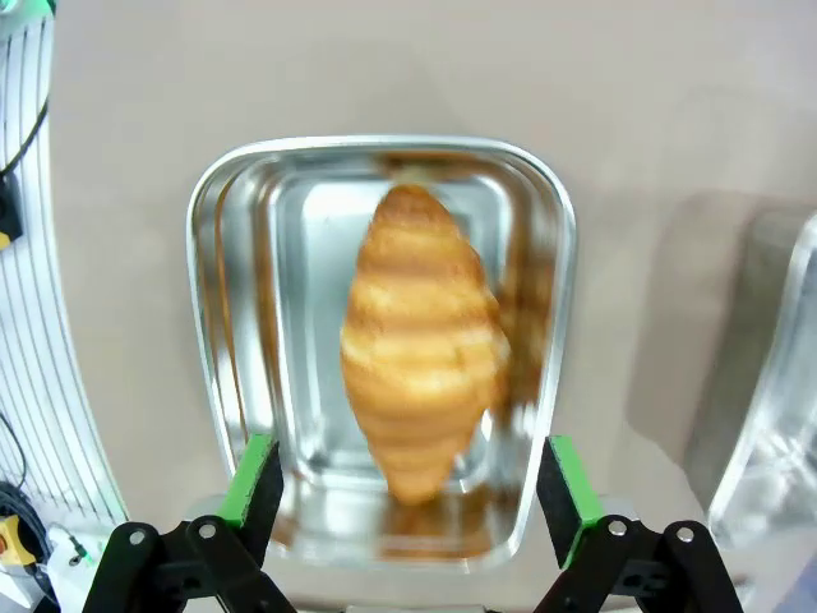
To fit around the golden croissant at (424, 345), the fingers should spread 2.4 inches.
